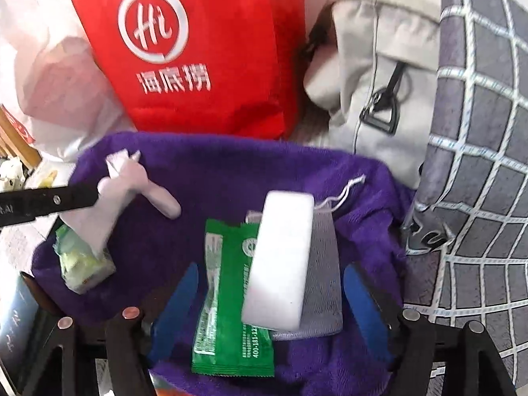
Query: how wide the white foam block at (273, 300) is?
(1) 3 cm
(2) 6 cm
Result: 1
Query: Identify the one closer to the camera: the red paper bag at (191, 20) or the white foam block at (273, 300).
(1) the white foam block
(2) the red paper bag
Result: 1
